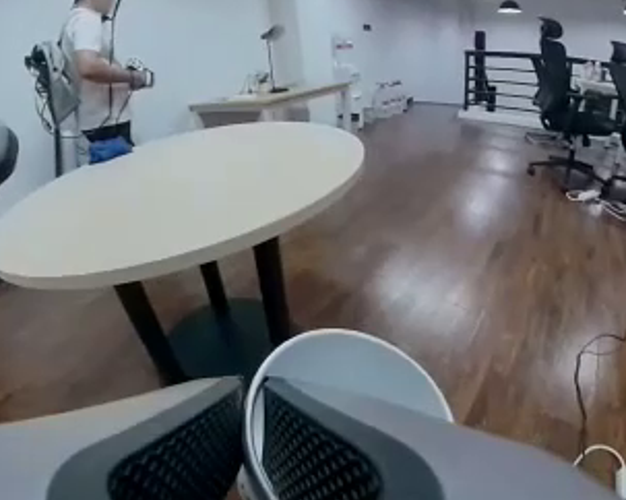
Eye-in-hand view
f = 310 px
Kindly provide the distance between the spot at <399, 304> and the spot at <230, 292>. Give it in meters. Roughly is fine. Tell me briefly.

About 0.71 meters, straight-line.

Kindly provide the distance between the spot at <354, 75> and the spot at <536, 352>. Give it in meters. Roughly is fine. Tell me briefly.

About 3.26 meters, straight-line.

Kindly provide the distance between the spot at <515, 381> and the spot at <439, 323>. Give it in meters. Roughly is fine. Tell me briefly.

About 0.33 meters, straight-line.

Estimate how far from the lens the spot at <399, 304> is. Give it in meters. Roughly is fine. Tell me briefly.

Estimated at 1.22 meters.

